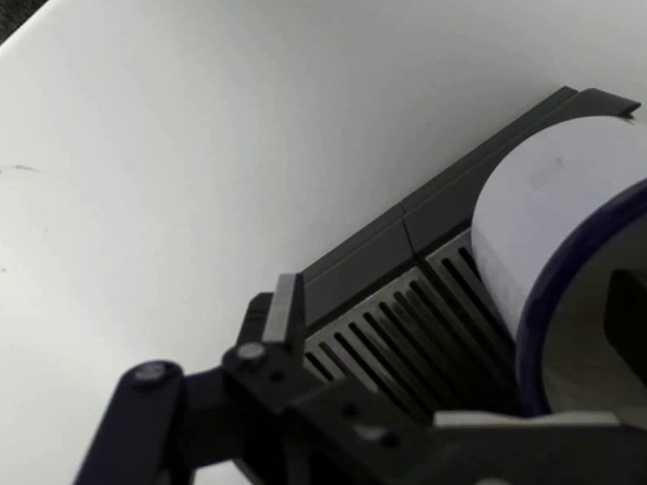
Of the cup seen at x=563, y=191 and the spot at pixel x=182, y=352, which lies nearer to the camera?
A) the cup seen at x=563, y=191 B) the spot at pixel x=182, y=352
A
Tell me the distance from the camera to the spot at pixel x=595, y=151.
A) 15 cm B) 27 cm
A
which of the spot at pixel x=490, y=217 and the spot at pixel x=436, y=172 does the camera see from farther away
A) the spot at pixel x=436, y=172 B) the spot at pixel x=490, y=217
A
camera to the spot at pixel x=64, y=316 distance pls
A) 31 cm B) 60 cm
A
Quick one: depth of the spot at pixel x=324, y=19?
A) 25 cm B) 16 cm C) 38 cm
A
i need the depth for the spot at pixel x=273, y=10
A) 25 cm B) 48 cm
A
